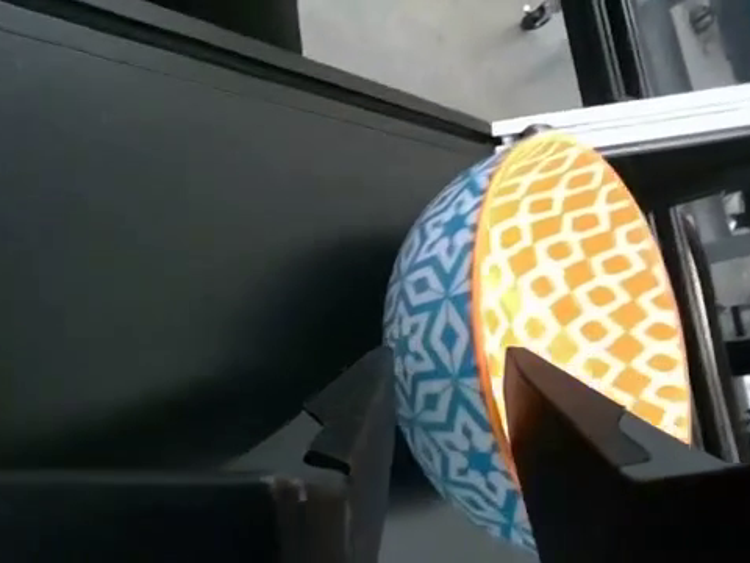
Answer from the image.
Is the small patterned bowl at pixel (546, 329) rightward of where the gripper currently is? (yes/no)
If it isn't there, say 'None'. Yes
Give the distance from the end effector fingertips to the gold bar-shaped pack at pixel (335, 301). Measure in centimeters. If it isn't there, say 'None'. None
